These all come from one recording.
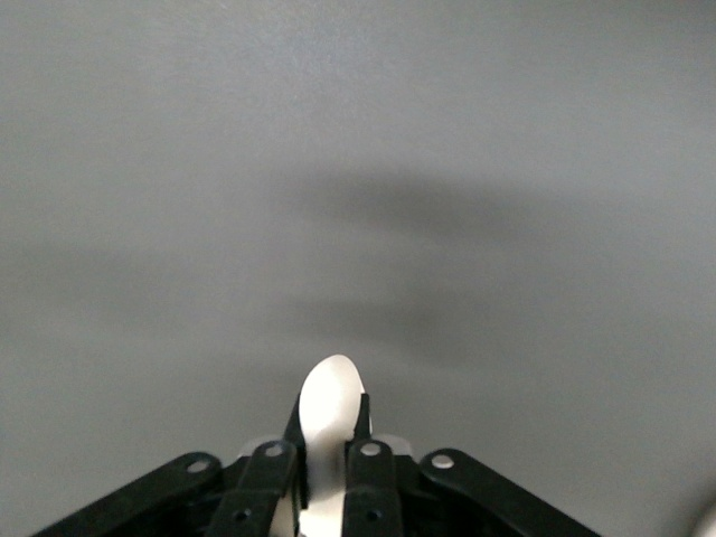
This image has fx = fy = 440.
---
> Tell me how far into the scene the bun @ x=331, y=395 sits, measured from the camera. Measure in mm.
140mm
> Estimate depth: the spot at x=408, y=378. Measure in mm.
354mm
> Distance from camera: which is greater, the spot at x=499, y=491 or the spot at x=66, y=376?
the spot at x=66, y=376
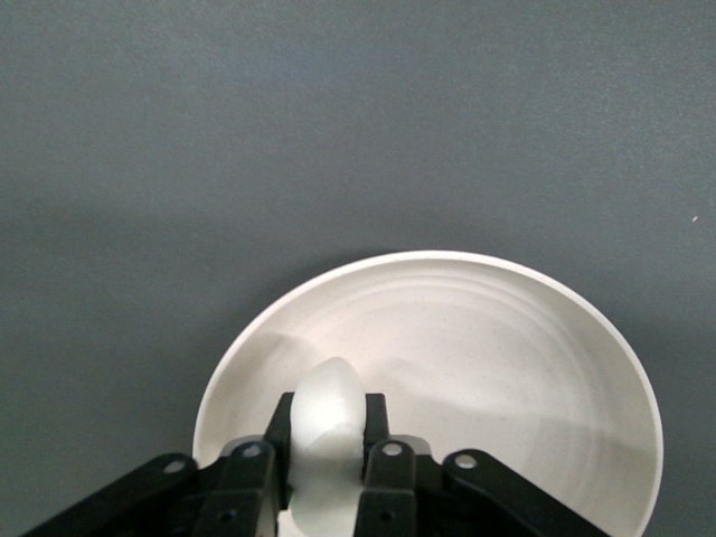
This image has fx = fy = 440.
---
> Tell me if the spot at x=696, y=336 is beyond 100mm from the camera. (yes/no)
yes
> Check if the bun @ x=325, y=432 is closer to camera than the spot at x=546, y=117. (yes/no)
yes
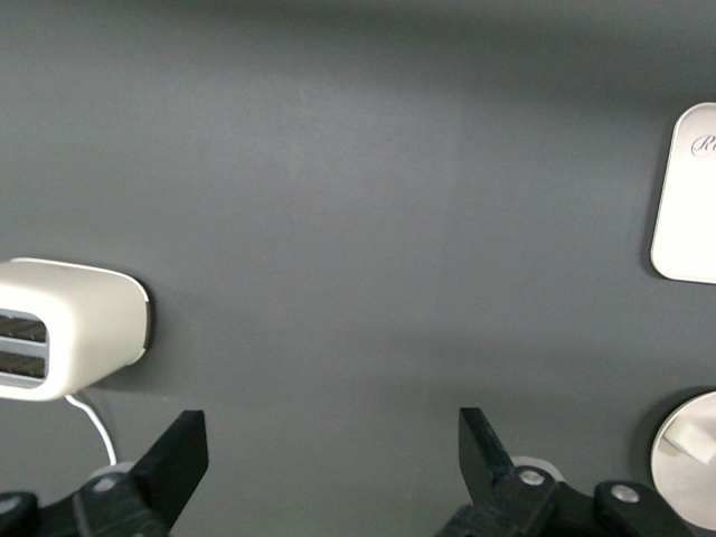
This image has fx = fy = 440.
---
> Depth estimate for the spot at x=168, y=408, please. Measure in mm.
644mm
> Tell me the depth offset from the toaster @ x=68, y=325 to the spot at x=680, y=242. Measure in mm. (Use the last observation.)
91mm
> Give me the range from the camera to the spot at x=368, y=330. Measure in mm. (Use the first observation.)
335mm
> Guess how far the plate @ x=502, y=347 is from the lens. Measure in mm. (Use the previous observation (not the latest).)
196mm
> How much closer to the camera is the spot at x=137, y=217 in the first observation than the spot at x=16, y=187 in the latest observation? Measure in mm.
320mm
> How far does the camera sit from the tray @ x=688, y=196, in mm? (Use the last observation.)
548mm
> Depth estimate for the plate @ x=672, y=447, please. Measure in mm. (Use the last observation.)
589mm
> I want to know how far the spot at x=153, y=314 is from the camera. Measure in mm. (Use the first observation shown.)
325mm
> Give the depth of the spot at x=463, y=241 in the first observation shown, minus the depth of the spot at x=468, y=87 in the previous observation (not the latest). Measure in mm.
137mm
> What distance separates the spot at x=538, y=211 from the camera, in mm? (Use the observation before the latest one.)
184mm
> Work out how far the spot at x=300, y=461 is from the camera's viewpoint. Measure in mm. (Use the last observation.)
638mm
